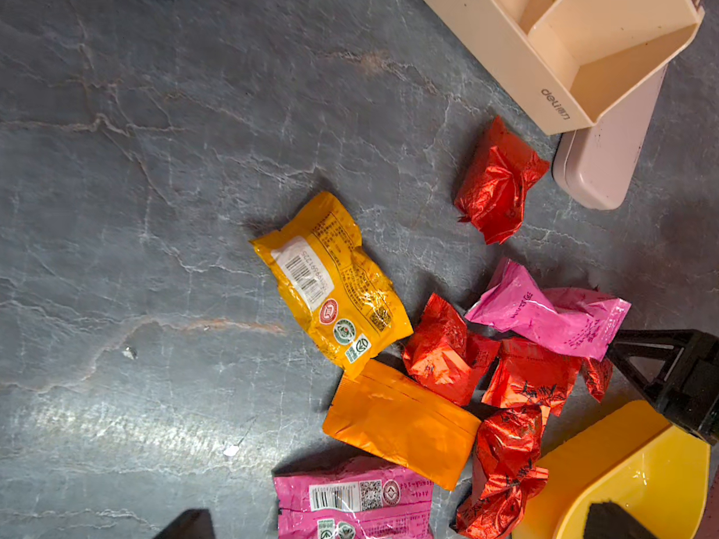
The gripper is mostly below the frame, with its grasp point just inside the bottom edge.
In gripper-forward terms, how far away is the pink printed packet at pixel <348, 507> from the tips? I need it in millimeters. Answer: 106
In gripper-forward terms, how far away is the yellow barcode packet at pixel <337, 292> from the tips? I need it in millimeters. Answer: 149
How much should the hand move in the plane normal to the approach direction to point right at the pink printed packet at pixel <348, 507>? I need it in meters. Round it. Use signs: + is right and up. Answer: -0.03, -0.14
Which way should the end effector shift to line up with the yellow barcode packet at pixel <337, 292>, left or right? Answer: left
